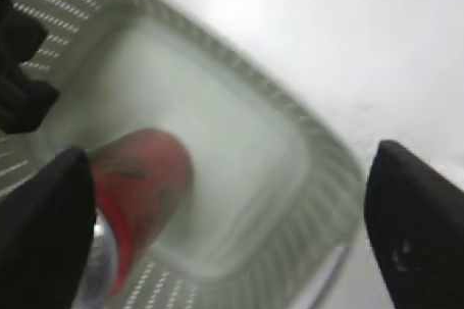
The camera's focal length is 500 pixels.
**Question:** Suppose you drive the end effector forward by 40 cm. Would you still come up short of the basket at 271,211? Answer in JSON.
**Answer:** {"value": false}

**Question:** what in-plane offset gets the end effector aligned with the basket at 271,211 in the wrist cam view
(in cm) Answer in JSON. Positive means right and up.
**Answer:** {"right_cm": 3.4, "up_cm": -17.6}

